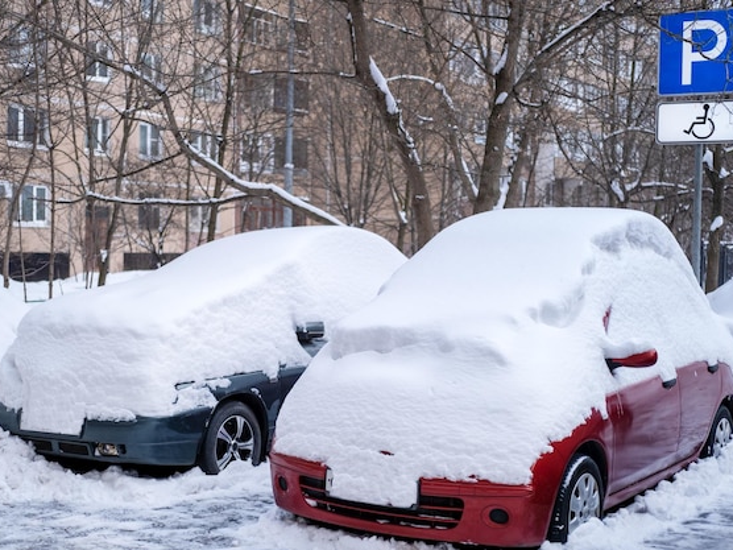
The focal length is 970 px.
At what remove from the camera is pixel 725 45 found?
881 centimetres

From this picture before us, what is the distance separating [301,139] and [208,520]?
1766cm

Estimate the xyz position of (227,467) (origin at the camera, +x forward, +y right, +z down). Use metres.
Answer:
(6.75, -0.97, 1.34)

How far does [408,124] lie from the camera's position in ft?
51.2

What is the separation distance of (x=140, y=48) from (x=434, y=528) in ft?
31.7

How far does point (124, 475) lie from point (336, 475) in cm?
236

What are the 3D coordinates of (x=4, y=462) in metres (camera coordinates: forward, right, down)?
(6.71, -2.51, 1.30)

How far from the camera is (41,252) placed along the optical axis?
32296 millimetres

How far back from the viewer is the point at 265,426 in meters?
7.11

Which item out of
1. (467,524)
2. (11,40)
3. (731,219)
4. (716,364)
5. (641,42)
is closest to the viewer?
(467,524)

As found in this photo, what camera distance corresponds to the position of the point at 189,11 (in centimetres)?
1525

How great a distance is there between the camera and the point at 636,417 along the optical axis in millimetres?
5467

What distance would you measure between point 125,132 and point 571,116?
705cm

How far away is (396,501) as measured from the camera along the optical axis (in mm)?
4683

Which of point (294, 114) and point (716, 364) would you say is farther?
point (294, 114)

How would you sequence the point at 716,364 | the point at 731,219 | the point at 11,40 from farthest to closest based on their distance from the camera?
1. the point at 731,219
2. the point at 11,40
3. the point at 716,364

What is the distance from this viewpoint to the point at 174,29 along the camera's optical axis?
13583 mm

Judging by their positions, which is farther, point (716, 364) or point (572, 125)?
point (572, 125)

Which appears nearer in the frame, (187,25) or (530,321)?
(530,321)

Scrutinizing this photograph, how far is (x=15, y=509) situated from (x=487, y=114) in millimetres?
13915

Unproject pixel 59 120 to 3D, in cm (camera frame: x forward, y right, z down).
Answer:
(1408, -446, -224)

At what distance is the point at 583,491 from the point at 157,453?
284cm

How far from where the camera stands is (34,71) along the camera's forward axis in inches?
458
